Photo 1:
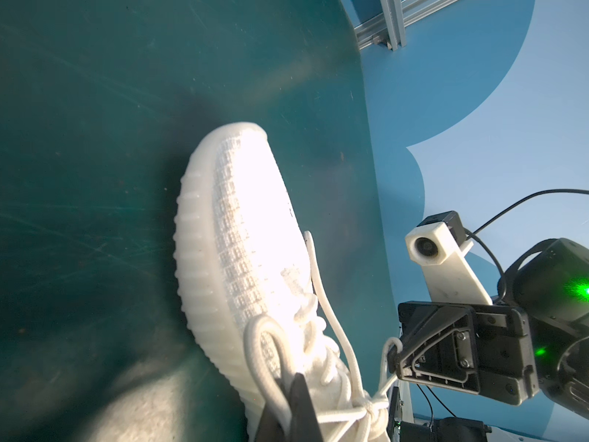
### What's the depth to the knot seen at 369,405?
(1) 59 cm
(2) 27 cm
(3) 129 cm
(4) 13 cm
(4) 13 cm

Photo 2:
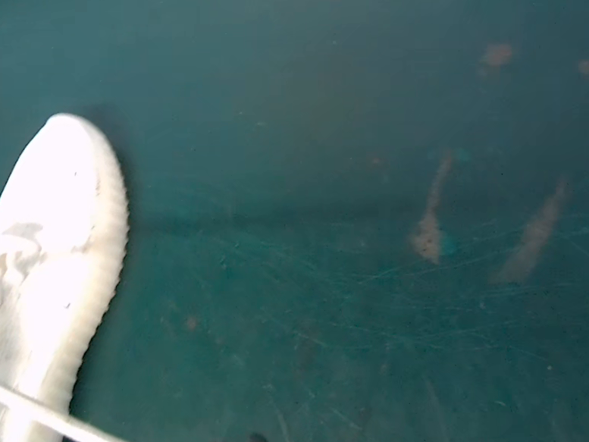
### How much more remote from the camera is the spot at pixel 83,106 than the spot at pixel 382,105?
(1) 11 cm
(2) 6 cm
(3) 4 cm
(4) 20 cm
(2) 6 cm

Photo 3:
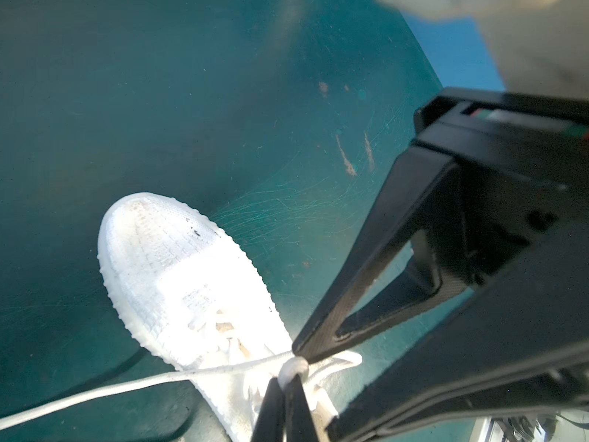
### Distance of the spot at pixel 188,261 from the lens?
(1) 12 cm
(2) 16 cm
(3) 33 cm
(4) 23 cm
(2) 16 cm

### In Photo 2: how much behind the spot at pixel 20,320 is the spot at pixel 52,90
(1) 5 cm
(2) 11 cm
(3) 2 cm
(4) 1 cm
(2) 11 cm

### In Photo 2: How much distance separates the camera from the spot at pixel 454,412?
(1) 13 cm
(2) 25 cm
(2) 25 cm

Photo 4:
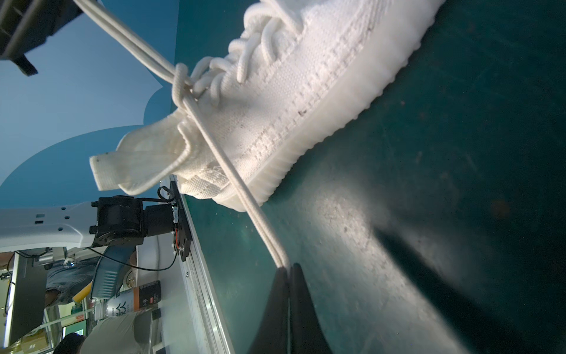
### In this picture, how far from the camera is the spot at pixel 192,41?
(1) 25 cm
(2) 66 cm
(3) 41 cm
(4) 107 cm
(3) 41 cm

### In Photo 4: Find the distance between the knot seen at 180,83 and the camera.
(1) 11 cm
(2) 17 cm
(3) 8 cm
(1) 11 cm

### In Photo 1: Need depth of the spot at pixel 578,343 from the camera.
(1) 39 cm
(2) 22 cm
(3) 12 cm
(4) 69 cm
(2) 22 cm

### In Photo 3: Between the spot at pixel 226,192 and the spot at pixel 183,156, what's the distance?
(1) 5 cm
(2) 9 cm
(1) 5 cm

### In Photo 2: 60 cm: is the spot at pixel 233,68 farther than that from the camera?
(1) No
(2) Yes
(1) No

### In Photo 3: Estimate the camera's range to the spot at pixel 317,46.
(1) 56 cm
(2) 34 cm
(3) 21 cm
(2) 34 cm

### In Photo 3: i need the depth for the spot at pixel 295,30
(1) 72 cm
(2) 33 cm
(2) 33 cm

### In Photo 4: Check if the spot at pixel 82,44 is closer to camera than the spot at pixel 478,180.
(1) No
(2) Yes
(1) No

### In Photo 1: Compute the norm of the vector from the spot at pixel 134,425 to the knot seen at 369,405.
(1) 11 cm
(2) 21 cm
(1) 11 cm

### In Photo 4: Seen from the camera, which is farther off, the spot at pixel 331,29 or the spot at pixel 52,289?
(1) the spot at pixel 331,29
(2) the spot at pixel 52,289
(2) the spot at pixel 52,289

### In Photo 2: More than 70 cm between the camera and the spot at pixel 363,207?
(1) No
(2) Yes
(1) No

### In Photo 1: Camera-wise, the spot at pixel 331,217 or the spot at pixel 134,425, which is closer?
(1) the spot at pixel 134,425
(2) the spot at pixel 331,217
(1) the spot at pixel 134,425

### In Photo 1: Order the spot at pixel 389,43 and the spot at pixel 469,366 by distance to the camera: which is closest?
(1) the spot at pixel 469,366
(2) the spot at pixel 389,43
(1) the spot at pixel 469,366

